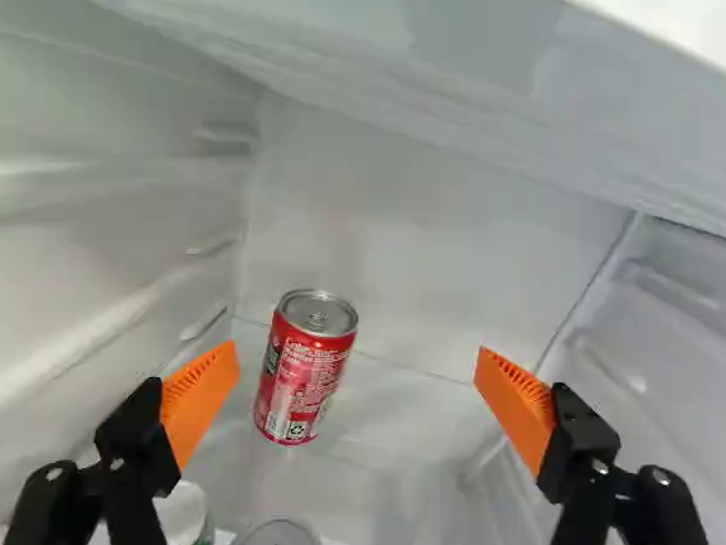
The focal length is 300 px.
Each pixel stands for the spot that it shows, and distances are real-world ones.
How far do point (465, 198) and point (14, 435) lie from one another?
1.127ft

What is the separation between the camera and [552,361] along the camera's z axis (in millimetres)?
344

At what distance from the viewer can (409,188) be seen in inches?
11.81

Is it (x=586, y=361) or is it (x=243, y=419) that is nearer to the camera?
(x=586, y=361)

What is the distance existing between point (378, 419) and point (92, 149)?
15.34 inches

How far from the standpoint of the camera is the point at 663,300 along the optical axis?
256 millimetres

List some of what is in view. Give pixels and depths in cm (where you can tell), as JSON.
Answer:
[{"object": "red can", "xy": [305, 369], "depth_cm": 18.7}, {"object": "white-green container", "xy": [185, 521], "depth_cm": 18.4}, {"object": "pale ledge", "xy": [450, 43]}]

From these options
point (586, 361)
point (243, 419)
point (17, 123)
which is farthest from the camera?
point (243, 419)

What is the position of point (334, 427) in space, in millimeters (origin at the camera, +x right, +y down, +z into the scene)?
(-39, 212, 403)

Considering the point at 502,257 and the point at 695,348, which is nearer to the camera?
the point at 695,348

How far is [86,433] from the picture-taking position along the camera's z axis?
0.569 feet

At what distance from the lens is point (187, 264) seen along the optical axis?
0.765ft

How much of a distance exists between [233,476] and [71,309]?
287 millimetres

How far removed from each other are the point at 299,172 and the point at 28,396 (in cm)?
24.9

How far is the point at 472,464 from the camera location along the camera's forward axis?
40.6cm

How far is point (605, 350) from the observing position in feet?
0.967

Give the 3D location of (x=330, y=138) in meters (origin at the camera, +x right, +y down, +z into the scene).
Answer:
(-0.031, -0.127, 0.291)

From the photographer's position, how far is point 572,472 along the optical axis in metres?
0.102
